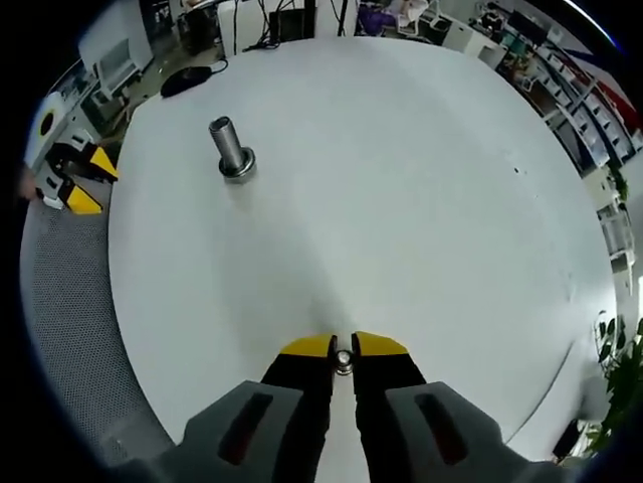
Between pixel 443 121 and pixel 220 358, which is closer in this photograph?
pixel 220 358

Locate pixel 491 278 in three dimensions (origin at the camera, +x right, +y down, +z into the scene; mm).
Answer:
(170, 40, 179)

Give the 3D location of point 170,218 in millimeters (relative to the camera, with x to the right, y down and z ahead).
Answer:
(-168, -22, 171)

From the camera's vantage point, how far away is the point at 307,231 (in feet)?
0.58

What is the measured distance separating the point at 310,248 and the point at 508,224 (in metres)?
0.25

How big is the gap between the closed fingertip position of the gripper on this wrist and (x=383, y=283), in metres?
0.06

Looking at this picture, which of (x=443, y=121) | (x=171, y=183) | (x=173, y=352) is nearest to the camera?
(x=173, y=352)

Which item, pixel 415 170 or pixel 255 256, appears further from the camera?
pixel 415 170

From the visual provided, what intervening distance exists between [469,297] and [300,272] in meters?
0.16

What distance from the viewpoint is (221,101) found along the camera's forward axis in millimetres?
233

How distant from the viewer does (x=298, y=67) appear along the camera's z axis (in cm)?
27.1

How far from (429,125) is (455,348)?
0.28 meters

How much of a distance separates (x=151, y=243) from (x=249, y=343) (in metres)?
0.15

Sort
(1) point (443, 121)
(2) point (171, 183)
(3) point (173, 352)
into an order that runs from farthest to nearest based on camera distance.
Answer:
(1) point (443, 121) → (2) point (171, 183) → (3) point (173, 352)

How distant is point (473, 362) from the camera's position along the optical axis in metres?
0.15

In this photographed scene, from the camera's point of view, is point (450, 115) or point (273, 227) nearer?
point (273, 227)

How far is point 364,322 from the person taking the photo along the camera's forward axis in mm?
158

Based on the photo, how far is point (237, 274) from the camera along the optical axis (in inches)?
6.37

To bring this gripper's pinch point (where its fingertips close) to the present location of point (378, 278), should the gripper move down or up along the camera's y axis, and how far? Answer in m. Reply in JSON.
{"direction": "up", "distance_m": 0.024}

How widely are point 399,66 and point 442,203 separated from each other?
32.5 centimetres

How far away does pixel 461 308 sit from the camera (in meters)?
0.17

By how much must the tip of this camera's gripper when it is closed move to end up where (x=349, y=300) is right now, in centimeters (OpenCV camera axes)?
(0.1, -0.8, 3.6)

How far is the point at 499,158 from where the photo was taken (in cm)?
24.3

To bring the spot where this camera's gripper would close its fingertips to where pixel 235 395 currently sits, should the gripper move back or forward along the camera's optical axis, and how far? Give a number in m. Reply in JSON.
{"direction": "back", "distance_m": 0.080}

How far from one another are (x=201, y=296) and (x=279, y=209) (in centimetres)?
10.4

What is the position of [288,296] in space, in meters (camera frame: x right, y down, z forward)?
(-0.035, 0.044, 0.160)

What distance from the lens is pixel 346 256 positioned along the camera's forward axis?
0.17m
